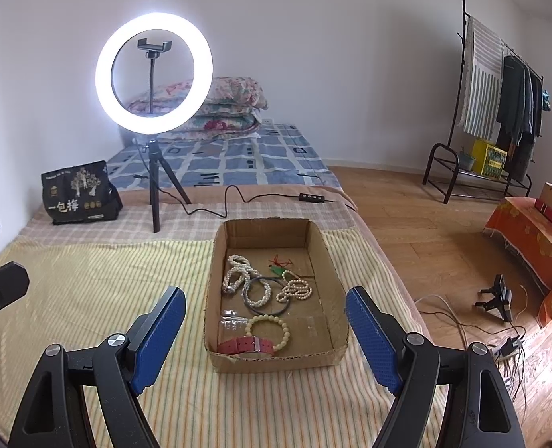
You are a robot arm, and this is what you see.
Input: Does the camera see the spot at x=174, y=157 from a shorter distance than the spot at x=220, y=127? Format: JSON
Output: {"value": true}
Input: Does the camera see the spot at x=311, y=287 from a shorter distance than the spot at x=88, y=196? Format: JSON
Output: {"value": true}
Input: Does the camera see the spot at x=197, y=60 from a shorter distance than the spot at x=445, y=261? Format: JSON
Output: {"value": true}
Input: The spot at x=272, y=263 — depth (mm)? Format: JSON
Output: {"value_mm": 431}
